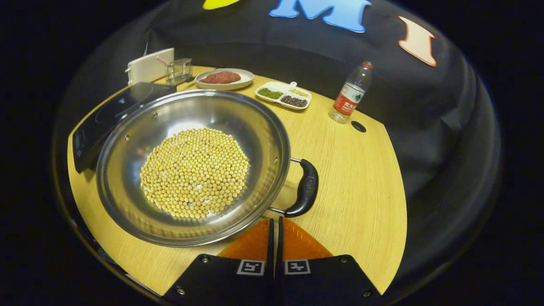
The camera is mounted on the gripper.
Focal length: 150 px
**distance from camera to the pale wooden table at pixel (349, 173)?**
10.7 in

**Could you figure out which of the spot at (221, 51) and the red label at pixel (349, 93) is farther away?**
the spot at (221, 51)

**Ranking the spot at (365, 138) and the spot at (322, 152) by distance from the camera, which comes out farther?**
the spot at (365, 138)

